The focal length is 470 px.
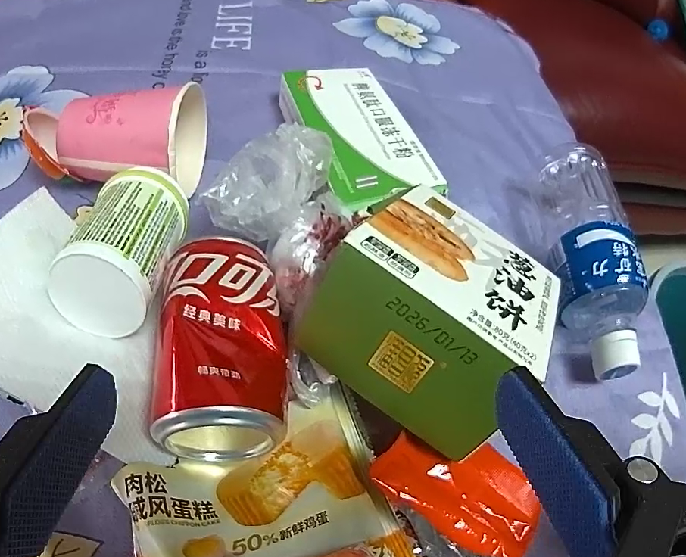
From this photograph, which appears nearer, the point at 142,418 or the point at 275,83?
the point at 142,418

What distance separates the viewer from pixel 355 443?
0.648ft

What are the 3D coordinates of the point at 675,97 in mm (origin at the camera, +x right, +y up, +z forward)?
(639, 320, 662)

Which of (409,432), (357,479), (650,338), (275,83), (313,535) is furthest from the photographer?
(275,83)

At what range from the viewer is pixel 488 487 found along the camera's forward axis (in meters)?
0.190

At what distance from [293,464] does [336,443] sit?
0.068ft

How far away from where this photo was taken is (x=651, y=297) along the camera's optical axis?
12.23 inches

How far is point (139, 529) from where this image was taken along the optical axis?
0.148 meters

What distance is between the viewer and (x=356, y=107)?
12.50 inches

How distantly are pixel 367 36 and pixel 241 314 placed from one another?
359 millimetres

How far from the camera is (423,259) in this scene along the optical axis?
18.7cm

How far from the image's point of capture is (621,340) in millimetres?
234

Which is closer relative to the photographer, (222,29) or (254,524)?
(254,524)

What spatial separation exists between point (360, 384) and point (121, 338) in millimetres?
114

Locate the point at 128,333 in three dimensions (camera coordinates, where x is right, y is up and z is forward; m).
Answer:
(-0.099, -0.027, 0.199)

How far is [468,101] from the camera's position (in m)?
0.396

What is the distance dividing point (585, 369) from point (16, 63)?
55.5cm

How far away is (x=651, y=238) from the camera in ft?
3.516

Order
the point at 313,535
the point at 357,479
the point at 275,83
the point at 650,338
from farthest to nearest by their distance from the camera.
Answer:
the point at 275,83 > the point at 650,338 > the point at 357,479 > the point at 313,535

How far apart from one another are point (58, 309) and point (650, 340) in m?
0.374

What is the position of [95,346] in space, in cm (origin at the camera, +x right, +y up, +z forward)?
(-11.3, -3.4, 19.2)

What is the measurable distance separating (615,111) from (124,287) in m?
0.733

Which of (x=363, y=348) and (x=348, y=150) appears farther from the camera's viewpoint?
(x=348, y=150)
